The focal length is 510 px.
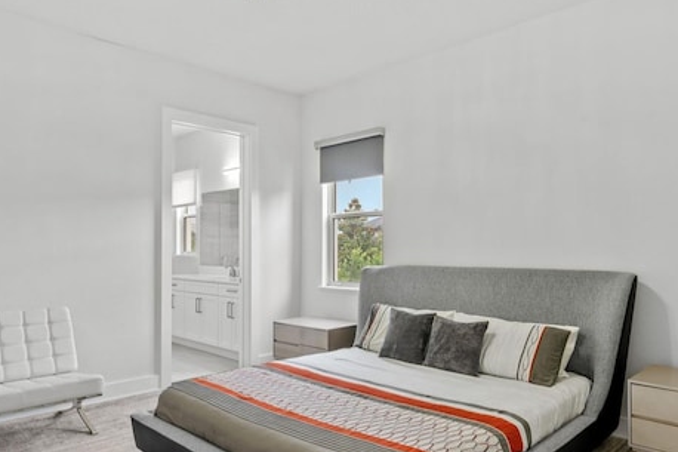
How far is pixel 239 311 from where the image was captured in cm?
509

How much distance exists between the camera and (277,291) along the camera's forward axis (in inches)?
205

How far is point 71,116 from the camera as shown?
4.03 metres

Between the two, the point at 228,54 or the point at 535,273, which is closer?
the point at 535,273

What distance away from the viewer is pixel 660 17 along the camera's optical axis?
9.81ft

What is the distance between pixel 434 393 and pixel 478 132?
2.11m

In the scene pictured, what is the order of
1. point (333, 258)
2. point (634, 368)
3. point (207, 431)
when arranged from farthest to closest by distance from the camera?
point (333, 258), point (634, 368), point (207, 431)

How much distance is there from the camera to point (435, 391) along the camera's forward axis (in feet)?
8.75

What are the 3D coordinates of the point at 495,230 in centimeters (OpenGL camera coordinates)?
(118, -3, -375)

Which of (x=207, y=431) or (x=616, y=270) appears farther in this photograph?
(x=616, y=270)

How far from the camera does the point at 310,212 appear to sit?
5.34 m

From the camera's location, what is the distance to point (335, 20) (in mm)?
3684

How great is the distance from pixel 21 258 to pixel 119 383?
1180 millimetres

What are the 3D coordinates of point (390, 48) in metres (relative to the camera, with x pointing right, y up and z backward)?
(0.42, 1.43, -4.17)

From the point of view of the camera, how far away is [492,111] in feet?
12.5

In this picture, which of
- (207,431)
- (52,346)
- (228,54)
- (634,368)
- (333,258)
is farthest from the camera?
(333,258)

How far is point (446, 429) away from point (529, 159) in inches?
85.6

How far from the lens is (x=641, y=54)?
306 centimetres

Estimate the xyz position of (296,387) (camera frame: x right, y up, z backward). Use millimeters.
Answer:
(-228, -897, -2823)

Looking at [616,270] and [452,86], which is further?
[452,86]

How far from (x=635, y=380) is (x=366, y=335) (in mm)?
1897

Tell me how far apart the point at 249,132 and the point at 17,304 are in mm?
2380

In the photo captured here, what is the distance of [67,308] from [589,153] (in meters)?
3.81
